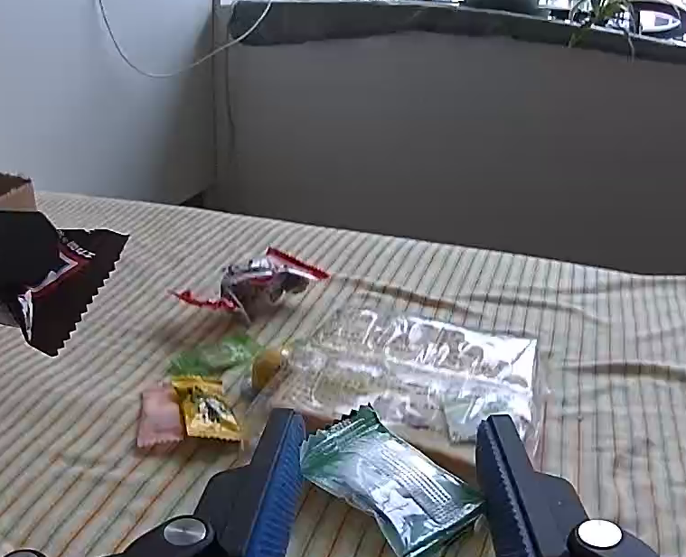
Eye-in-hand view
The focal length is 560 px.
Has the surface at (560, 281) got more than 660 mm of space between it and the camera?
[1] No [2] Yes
1
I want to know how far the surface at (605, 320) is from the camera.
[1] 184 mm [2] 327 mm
2
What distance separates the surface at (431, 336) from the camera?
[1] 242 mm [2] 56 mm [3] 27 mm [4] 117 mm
1
